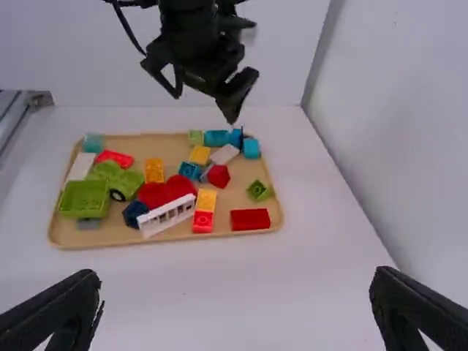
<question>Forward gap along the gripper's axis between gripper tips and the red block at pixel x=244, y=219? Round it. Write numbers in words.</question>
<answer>Thirty-three centimetres.</answer>
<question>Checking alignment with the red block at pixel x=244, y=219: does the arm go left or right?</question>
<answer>Right.</answer>
